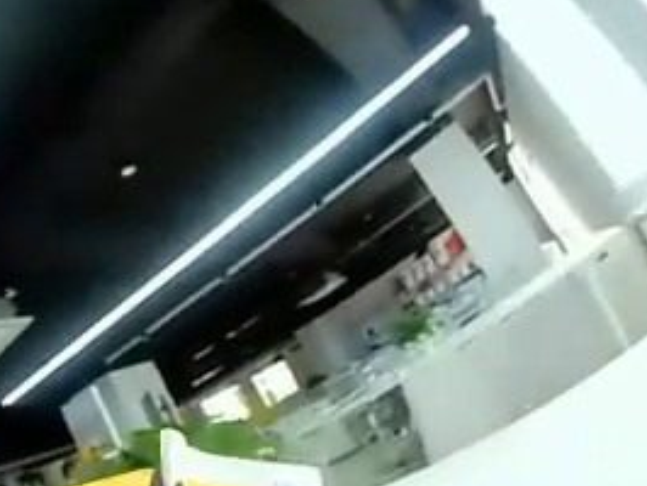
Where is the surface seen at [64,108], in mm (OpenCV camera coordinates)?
(-1326, -717, 2385)

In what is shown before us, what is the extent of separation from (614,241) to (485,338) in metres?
1.869

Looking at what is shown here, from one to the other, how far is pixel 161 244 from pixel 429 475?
3.522 m

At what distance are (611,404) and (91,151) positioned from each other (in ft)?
9.429

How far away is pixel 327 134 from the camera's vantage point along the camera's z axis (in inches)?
157.56

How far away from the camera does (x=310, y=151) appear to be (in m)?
4.069

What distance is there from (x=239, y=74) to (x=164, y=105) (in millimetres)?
498

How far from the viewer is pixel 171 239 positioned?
3999mm

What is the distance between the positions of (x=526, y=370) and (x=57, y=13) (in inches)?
87.97

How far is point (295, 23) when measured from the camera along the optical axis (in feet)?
9.258

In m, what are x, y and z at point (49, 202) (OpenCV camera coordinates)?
(-1.692, -0.251, 2.893)

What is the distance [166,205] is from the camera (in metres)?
3.610

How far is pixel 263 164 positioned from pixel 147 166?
996 mm

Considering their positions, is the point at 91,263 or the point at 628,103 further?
the point at 91,263

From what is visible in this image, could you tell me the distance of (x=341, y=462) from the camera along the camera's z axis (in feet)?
12.975

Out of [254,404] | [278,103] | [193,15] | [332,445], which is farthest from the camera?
[254,404]

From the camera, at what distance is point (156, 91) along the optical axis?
267.8 cm

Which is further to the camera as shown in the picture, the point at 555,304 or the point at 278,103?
the point at 278,103

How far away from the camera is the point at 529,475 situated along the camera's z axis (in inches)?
22.71

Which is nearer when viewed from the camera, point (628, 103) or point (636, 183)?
point (628, 103)

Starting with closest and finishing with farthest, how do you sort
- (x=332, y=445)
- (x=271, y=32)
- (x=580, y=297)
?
(x=580, y=297) < (x=271, y=32) < (x=332, y=445)

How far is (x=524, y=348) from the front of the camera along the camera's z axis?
0.935 m

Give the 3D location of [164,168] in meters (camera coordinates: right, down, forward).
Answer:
(-1.038, -0.492, 3.263)
